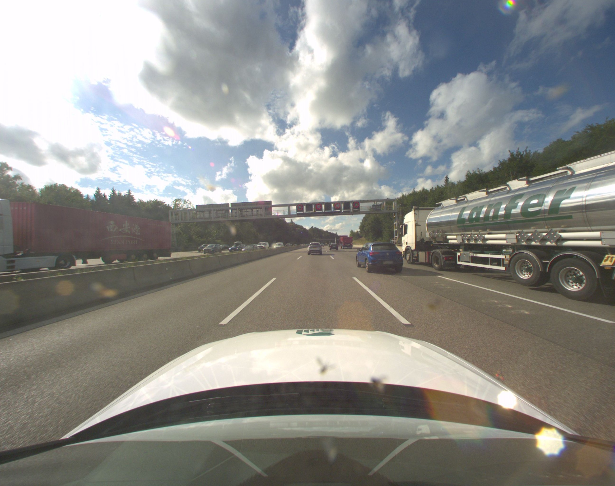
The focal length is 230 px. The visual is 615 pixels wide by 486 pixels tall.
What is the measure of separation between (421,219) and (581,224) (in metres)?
8.33

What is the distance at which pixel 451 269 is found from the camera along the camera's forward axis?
11160 millimetres

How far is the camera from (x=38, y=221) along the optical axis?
1388cm

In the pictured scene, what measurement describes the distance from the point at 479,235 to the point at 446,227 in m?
2.43

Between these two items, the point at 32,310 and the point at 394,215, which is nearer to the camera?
the point at 32,310

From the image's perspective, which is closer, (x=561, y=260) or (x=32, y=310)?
(x=32, y=310)

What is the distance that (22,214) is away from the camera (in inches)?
494

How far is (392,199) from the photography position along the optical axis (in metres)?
46.7

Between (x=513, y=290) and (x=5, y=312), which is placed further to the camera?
(x=513, y=290)

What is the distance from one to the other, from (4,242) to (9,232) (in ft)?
1.78

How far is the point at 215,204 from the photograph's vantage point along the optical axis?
50.1m

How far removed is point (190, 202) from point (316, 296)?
238ft

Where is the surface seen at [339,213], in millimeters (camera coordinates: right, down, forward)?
(5584, -5512, 46432)

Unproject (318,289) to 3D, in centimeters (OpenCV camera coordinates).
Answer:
(21, 155, 752)

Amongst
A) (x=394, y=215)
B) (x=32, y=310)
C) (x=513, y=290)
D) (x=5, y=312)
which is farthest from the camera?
(x=394, y=215)

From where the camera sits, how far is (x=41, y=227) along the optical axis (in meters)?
13.8

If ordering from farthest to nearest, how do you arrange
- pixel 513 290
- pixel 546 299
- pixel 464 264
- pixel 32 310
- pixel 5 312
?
pixel 464 264 → pixel 513 290 → pixel 546 299 → pixel 32 310 → pixel 5 312

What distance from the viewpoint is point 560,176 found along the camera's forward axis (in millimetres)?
6806

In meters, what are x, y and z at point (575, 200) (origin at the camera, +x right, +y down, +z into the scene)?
(6.70, -1.03, 5.85)

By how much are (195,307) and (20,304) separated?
338 centimetres

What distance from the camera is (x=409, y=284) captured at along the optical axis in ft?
27.0

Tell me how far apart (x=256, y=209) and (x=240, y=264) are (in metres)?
34.6

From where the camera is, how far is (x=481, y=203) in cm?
943
